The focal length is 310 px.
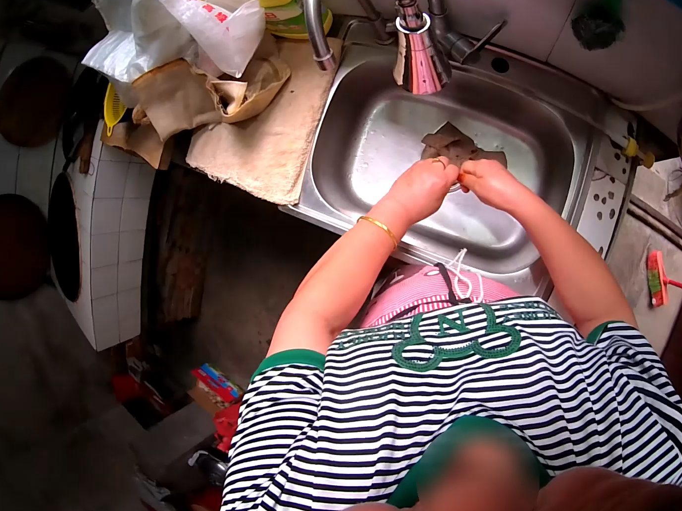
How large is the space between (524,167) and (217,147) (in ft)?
2.21

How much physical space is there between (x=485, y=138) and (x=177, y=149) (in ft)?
2.40

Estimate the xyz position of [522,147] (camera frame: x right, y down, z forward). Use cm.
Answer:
(38.2, -22.6, 53.4)

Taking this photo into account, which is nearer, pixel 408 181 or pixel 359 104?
pixel 408 181

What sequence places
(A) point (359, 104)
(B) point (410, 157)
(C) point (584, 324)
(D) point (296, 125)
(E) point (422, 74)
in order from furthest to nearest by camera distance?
1. (B) point (410, 157)
2. (A) point (359, 104)
3. (D) point (296, 125)
4. (C) point (584, 324)
5. (E) point (422, 74)

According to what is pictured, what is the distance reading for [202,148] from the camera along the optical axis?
63.0cm

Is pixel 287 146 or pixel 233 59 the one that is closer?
pixel 233 59

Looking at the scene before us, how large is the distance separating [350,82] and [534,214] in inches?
16.19

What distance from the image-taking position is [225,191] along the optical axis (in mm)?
1710

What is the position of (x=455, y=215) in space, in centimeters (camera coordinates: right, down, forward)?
(25.2, -8.7, 63.8)

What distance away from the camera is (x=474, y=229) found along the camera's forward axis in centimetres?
61.8

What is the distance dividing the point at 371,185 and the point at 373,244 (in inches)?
12.86

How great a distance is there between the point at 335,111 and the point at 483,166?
310 millimetres

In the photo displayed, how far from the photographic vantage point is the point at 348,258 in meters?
0.37

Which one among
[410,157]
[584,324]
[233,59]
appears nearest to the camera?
[584,324]

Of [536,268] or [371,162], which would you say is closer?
[536,268]

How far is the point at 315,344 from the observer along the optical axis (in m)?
0.30

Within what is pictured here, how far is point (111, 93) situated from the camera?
0.60 metres

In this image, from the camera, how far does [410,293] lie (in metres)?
0.39

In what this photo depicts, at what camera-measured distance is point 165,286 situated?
4.859 ft

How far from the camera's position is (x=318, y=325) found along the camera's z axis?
0.33m

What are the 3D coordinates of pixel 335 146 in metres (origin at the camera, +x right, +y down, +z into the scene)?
(-0.012, -0.220, 0.592)

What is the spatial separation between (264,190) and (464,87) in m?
0.46
